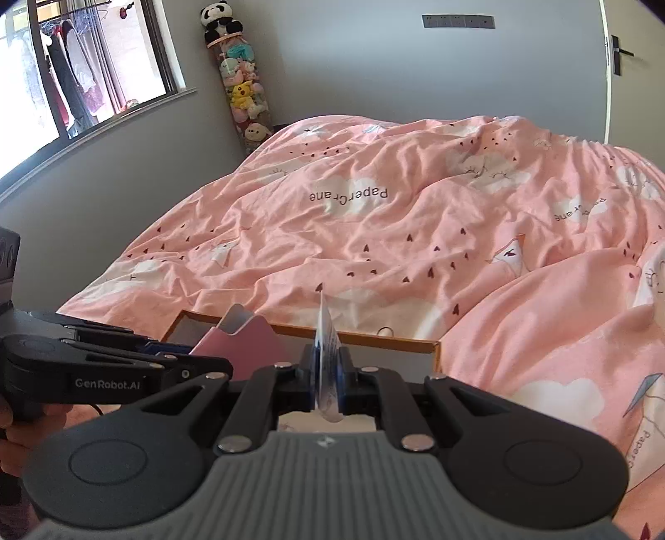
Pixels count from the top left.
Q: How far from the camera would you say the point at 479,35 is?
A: about 124.0 centimeters
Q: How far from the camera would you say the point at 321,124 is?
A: about 115.3 centimeters
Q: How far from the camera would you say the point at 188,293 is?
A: about 49.9 centimeters
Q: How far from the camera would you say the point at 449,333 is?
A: about 35.9 centimeters
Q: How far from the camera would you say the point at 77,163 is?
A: about 109.3 centimeters
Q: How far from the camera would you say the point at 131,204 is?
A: about 144.1 centimeters
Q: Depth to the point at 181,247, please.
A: about 67.0 centimeters
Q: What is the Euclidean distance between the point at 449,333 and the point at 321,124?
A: about 106.7 centimeters
